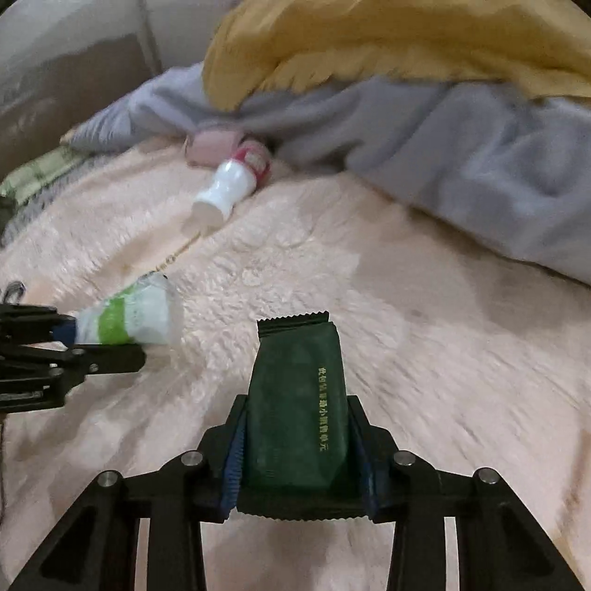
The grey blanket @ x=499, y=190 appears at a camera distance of 11 centimeters.
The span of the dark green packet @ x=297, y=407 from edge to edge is 4 centimeters.
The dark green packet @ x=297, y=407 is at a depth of 10 centimeters.
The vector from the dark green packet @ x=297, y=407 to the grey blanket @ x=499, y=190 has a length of 16 centimeters.
